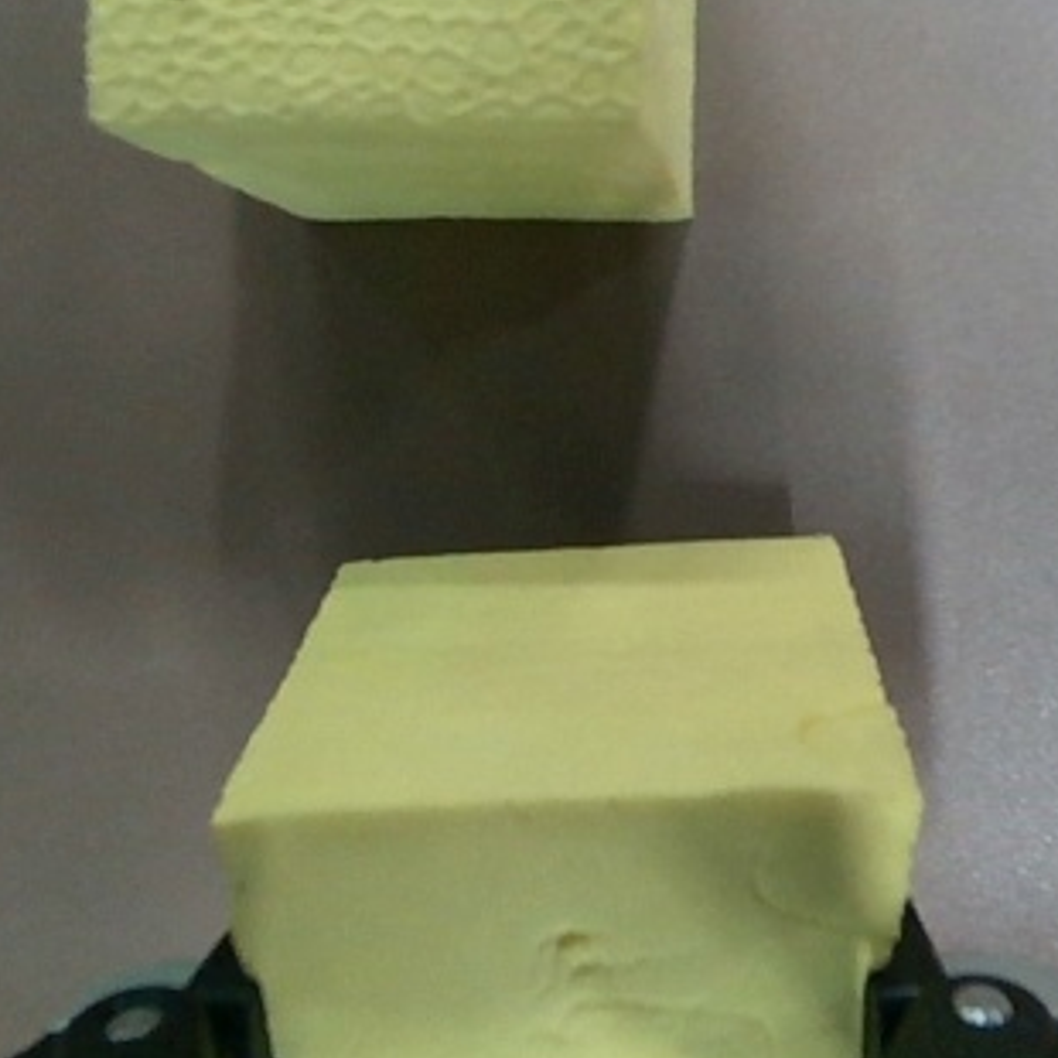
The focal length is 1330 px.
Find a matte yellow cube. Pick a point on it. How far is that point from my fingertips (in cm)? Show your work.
Where the fingertips would meet: pixel (593, 875), depth ≈ 16.4 cm
Matte yellow cube: pixel (571, 813), depth ≈ 11.0 cm
Forward = object depth - fingertip depth = 11.0 - 16.4 = -5.4 cm
Right of the fingertips ≈ 0.2 cm
Down from the fingertips ≈ -2.5 cm
Total distance = √(forward² + right² + down²) = √((-5.4)² + 0.2² + (-2.5)²) = 6.0 cm
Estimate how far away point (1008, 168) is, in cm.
19.1
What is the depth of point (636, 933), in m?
0.113
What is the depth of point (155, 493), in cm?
19.7
